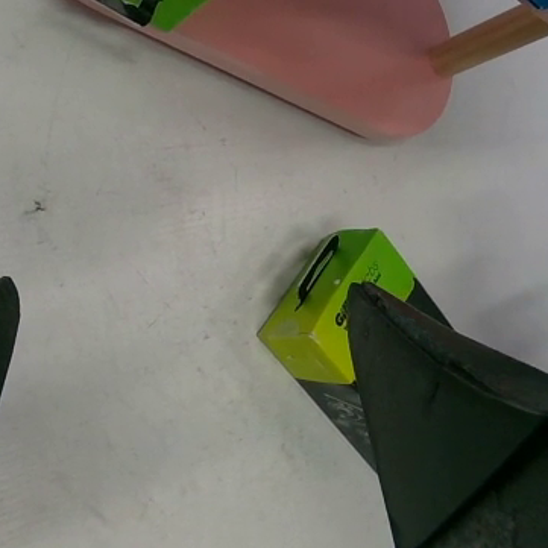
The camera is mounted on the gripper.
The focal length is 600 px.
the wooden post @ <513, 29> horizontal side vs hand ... right
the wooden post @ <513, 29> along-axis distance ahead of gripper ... 0.308m
